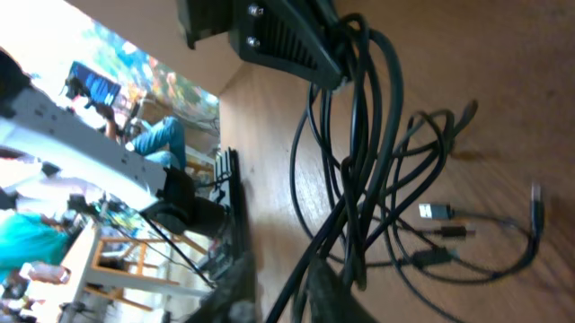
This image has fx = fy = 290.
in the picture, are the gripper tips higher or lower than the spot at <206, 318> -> Higher.
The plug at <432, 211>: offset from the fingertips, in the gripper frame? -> 14.5 centimeters to the right, 9.4 centimeters down, 16.9 centimeters forward.
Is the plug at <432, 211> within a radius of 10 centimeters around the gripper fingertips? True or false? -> False.
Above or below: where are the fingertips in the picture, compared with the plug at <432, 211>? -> Below.
